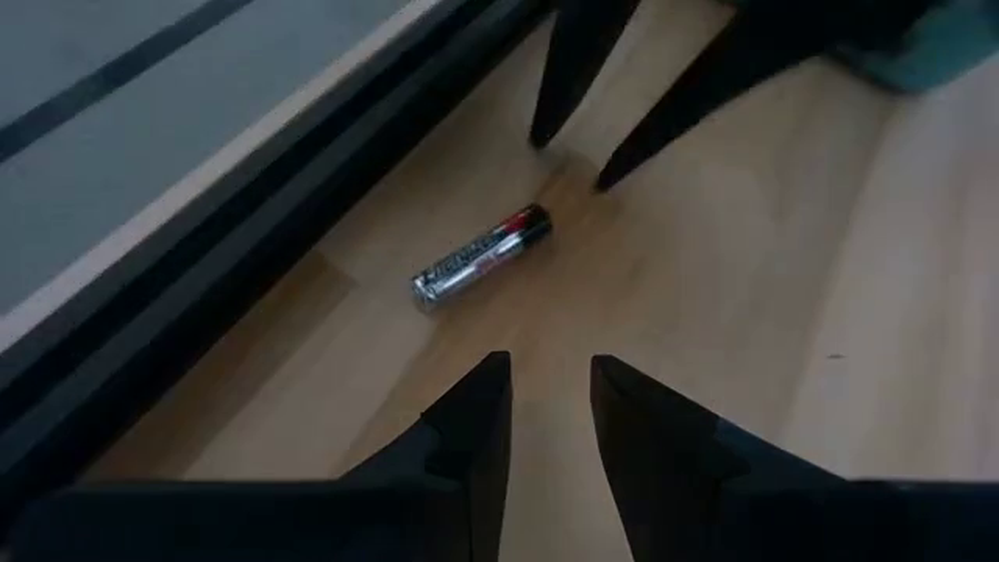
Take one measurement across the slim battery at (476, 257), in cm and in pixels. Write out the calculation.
Physical size ≈ 4.3 cm
Edges: (416, 296), (548, 213)
Size in the image = √((548 − 416)² + (296 − 213)²) = 156 px
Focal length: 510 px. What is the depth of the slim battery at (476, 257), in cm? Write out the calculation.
Depth = focal length × physical size / size in the image = 510 × 4.3 / 156 = 14.1 cm
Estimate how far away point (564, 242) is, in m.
0.146
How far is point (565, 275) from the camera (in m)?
0.141
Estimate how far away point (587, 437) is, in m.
0.124
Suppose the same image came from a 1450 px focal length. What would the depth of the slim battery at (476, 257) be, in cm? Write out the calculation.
Depth = focal length × physical size / size in the image = 1450 × 4.3 / 156 = 40.0 cm
